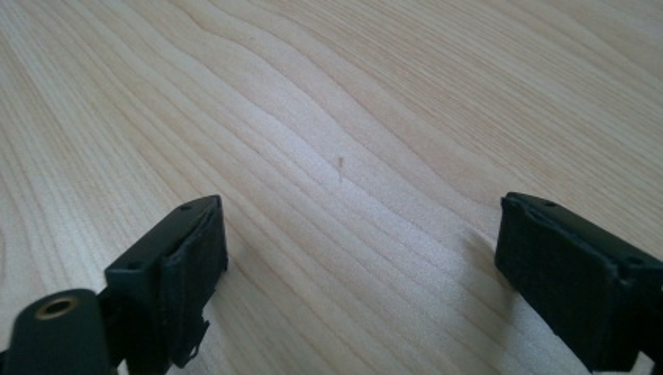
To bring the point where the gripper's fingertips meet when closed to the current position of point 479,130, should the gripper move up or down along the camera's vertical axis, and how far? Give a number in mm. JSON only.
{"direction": "up", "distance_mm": 29}

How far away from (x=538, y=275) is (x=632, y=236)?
0.064 meters

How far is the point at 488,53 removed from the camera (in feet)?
0.499

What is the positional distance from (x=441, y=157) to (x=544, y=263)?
5.9 cm

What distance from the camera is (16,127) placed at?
12.8 cm

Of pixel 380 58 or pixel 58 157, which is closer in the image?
pixel 58 157

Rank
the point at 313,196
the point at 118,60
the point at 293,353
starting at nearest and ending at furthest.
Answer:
the point at 293,353 → the point at 313,196 → the point at 118,60

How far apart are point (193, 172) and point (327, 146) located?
0.049m

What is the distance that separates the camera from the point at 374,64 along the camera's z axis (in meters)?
0.148

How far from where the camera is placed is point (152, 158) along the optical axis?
4.85 inches

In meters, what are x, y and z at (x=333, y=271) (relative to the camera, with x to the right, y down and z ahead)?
(0.001, 0.026, 0.106)

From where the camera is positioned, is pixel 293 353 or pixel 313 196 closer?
pixel 293 353

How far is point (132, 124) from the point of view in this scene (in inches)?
5.12

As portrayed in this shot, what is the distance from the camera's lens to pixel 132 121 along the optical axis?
13.1cm

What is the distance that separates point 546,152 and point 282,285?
10.8 centimetres

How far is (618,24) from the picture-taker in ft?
0.535

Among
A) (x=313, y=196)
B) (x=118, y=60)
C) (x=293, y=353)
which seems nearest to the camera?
(x=293, y=353)

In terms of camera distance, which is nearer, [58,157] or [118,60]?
[58,157]

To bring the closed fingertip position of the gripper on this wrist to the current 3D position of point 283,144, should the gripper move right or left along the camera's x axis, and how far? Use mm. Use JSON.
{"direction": "left", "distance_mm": 26}

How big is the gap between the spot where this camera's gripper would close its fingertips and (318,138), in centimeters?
3.3

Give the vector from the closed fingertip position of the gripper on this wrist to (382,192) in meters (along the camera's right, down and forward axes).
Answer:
(0.009, -0.005, 0.007)

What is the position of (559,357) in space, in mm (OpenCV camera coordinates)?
(65, 48, 96)

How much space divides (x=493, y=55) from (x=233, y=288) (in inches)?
5.70

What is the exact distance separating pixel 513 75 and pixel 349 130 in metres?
0.078

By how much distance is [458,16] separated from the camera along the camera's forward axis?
0.164 metres

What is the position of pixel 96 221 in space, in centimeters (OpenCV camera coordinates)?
(-7.8, 1.1, 11.2)

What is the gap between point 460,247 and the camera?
0.361ft
